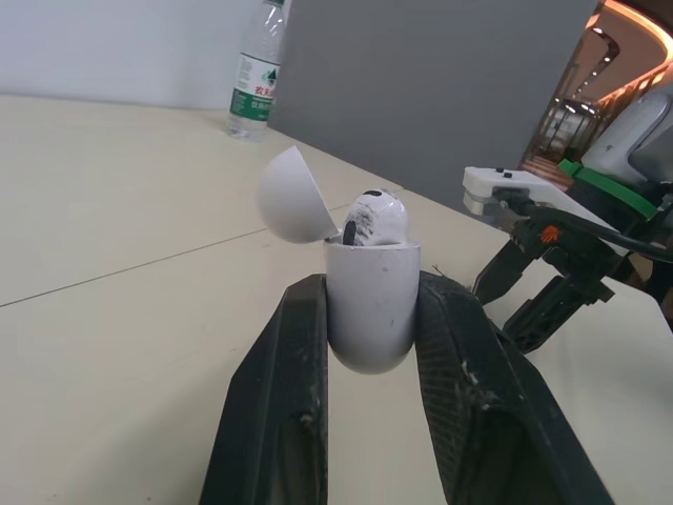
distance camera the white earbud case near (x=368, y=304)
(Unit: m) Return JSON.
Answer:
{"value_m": 0.081}
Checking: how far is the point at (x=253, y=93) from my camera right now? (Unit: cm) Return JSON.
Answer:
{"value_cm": 61.1}
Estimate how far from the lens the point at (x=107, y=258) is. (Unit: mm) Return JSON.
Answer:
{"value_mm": 274}
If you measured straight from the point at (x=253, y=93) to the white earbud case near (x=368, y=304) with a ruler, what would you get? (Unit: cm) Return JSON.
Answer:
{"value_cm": 59.8}
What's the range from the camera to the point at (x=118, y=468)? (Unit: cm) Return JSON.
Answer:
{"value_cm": 15.9}
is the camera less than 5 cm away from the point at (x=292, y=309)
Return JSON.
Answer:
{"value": false}
